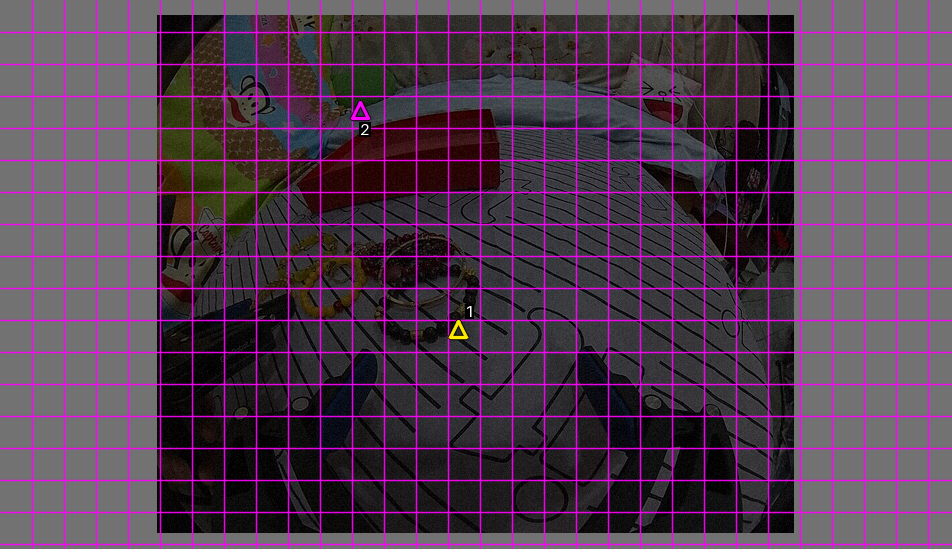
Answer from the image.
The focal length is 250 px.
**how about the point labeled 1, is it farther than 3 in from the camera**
Yes.

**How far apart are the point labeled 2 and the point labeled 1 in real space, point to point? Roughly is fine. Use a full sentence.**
In the real scene, the point labeled 2 and the point labeled 1 are separated by 43 in, point to point.

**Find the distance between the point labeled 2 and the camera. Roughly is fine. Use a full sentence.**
The depth of the point labeled 2 is 30 in.

